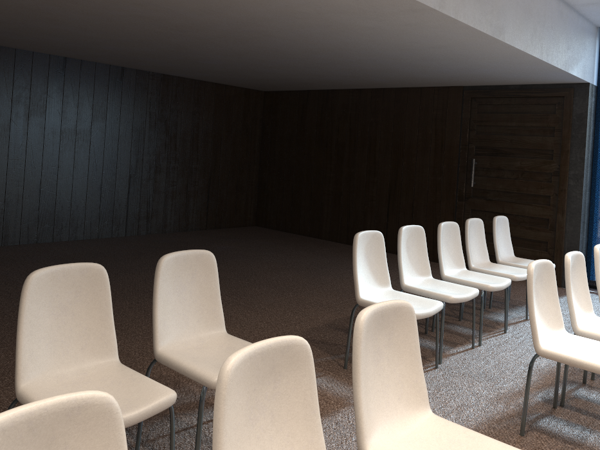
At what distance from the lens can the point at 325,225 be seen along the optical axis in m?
9.26

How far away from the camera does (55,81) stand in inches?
284

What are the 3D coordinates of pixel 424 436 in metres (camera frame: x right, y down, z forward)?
(0.44, 0.74, 2.13)

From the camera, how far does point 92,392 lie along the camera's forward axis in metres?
1.27

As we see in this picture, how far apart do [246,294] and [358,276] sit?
1.98 metres

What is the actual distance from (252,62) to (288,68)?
52cm

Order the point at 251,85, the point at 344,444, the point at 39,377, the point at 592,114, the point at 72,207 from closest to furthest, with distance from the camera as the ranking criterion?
1. the point at 39,377
2. the point at 344,444
3. the point at 592,114
4. the point at 72,207
5. the point at 251,85

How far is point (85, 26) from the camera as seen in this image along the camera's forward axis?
5.09m

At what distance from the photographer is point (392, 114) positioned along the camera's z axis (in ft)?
27.1

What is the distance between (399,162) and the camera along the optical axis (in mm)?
8258

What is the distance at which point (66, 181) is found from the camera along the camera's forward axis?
757cm

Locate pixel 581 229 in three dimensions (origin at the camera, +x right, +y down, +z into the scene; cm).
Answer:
(334, 5, 675)

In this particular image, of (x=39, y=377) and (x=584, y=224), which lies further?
(x=584, y=224)

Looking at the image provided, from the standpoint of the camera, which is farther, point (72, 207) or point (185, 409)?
point (72, 207)

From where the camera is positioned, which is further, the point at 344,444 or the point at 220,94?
the point at 220,94

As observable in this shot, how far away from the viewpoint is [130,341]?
164 inches

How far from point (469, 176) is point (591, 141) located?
154cm

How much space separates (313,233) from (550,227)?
3768 mm

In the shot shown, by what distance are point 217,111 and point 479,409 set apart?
696 cm

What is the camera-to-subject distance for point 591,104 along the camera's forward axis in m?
6.63

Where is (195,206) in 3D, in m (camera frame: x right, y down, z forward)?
(-1.71, -0.30, 9.25)

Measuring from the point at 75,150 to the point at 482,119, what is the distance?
550 centimetres

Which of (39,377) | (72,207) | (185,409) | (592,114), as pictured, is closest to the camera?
(39,377)
